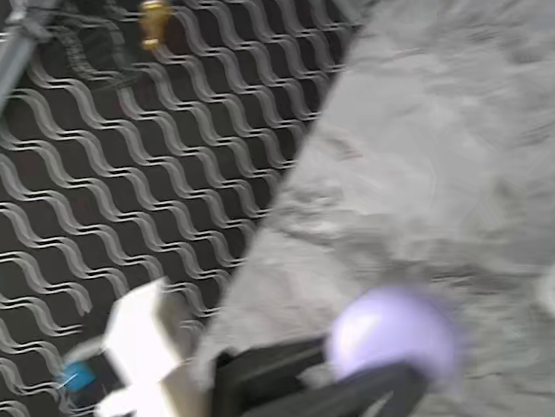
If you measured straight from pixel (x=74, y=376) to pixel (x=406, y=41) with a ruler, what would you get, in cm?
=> 64 cm.
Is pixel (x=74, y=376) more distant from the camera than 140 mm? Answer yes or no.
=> Yes.
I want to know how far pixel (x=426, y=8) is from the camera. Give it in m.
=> 0.76 m.
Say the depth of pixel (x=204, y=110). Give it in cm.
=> 74 cm.
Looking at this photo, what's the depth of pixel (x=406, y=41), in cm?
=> 75 cm.
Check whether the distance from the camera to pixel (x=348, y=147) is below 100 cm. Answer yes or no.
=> Yes.
